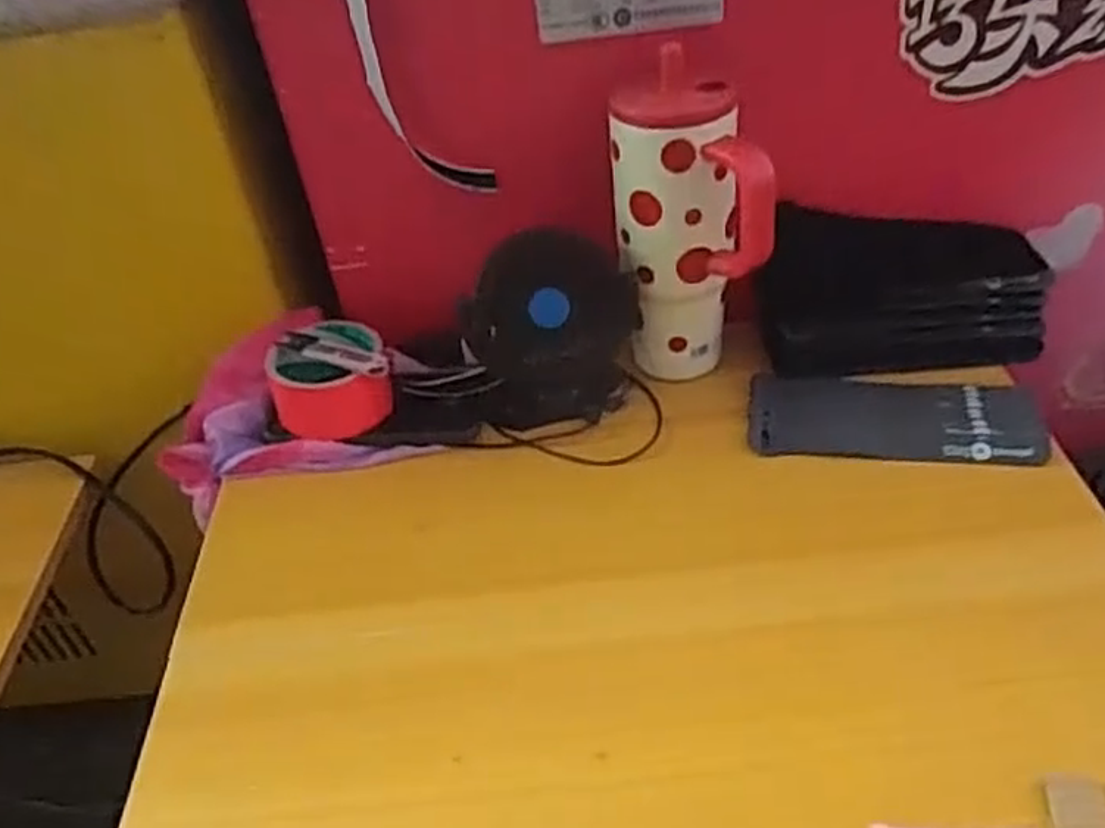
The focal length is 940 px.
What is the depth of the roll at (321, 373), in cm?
70.9
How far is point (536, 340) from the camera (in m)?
0.659
